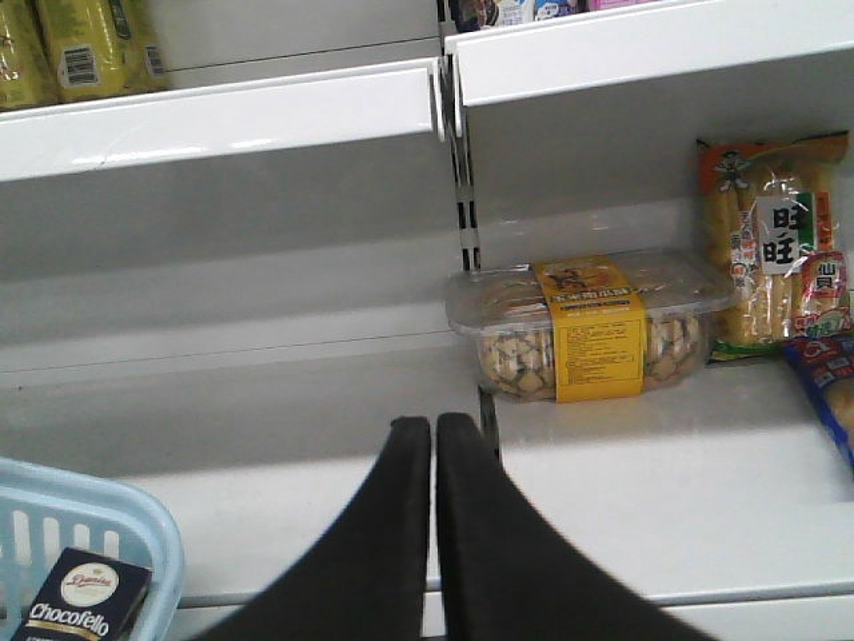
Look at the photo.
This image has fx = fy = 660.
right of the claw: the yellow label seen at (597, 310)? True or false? True
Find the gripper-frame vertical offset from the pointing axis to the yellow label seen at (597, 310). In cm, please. Down by 12.8 cm
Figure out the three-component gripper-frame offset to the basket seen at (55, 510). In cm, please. Left by 20.8 cm, down by 17.6 cm, forward by 20.5 cm
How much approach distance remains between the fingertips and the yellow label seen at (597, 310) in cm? About 38.3 cm
